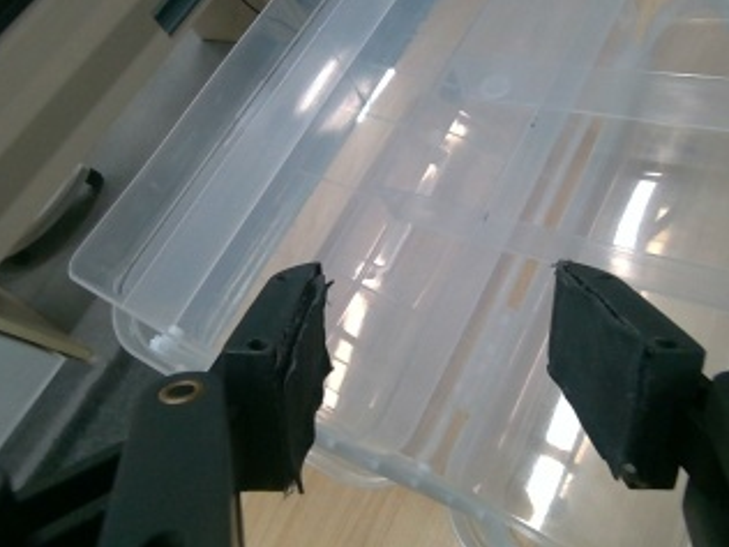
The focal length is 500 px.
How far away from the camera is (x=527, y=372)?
0.31 m

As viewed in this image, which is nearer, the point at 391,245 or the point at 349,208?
the point at 391,245

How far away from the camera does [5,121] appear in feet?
3.51

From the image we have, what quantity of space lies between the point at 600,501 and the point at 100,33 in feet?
4.38

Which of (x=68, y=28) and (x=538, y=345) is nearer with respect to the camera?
(x=538, y=345)

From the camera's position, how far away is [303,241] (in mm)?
431

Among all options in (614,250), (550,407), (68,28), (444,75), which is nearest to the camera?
(550,407)

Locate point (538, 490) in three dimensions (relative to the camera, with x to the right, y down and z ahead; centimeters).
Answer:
(9.8, 12.1, 27.5)

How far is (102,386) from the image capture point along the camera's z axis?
1.28 meters

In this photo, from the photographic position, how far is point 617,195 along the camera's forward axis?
337 millimetres

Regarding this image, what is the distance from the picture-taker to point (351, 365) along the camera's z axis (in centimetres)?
35.7

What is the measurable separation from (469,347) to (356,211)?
0.518 feet

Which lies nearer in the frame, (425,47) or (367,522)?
(367,522)

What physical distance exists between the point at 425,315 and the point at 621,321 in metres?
0.28

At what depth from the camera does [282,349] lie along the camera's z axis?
7.6cm

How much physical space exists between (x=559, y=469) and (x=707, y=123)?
25.3cm

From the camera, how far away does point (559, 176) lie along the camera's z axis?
36.2cm

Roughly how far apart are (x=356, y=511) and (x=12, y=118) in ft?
3.81

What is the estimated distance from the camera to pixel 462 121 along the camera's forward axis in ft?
1.39

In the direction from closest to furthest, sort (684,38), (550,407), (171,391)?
(171,391), (550,407), (684,38)

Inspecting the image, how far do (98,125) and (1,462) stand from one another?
0.84 m

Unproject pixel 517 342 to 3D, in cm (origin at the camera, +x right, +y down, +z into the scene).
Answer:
(9.9, 4.4, 31.8)

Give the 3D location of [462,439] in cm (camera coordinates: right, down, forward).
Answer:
(6.0, 10.2, 30.4)
